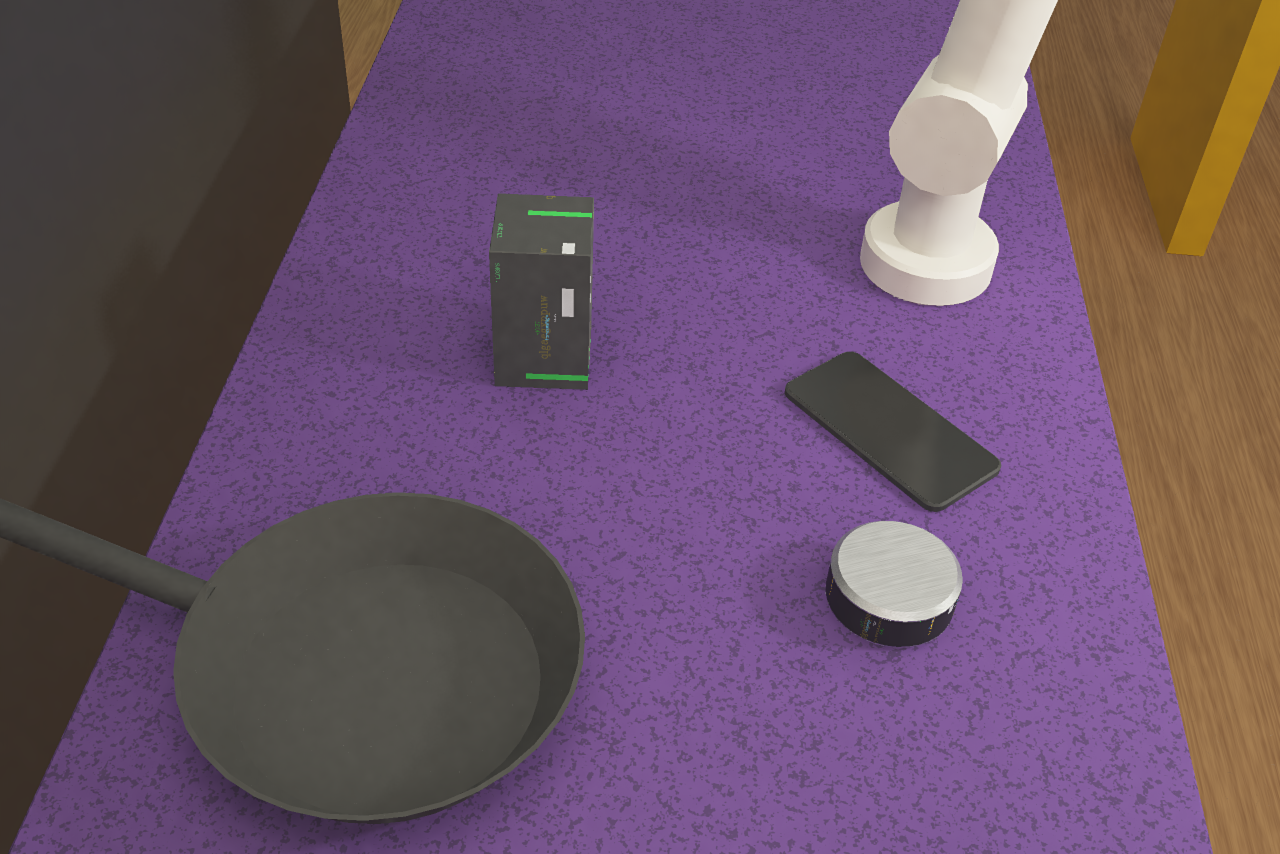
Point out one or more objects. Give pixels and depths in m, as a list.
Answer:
- box [541, 290]: 0.983 m
- phone [893, 431]: 1.018 m

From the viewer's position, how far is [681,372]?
3.506 feet

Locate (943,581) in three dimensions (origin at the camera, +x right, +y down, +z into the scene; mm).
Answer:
(194, 99, 880)

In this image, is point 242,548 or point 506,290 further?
point 506,290

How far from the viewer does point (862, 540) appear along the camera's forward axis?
0.90 meters

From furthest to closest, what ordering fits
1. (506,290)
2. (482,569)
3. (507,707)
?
1. (506,290)
2. (482,569)
3. (507,707)

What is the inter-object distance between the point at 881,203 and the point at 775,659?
1.737 ft

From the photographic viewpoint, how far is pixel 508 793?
0.80 meters

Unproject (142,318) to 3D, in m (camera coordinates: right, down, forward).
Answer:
(-0.428, -0.093, 1.184)

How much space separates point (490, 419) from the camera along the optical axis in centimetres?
102.2

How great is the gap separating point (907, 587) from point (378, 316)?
18.97 inches

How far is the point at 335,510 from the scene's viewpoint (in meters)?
0.89

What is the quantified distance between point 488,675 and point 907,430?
1.213 ft

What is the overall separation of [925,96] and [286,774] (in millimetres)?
657

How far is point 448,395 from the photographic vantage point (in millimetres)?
1039

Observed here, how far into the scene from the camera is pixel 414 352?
42.23 inches

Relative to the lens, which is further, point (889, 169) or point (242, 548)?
point (889, 169)

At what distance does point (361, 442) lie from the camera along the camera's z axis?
999 millimetres
